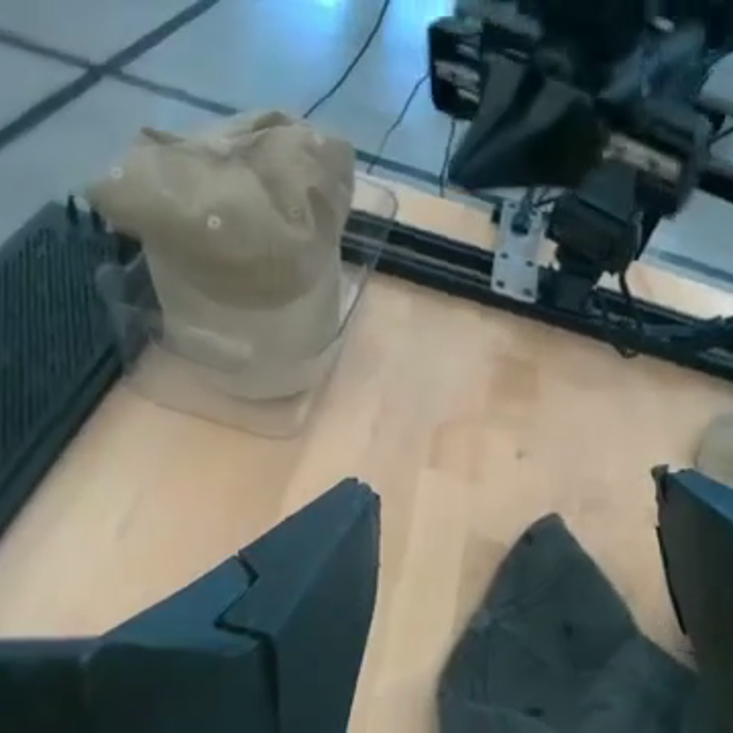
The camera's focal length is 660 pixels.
How far off is the tan hat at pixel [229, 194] from the fingertips in each gripper direction?

It needs 6.2 inches to the left, 0.8 inches up and 13.5 inches forward.

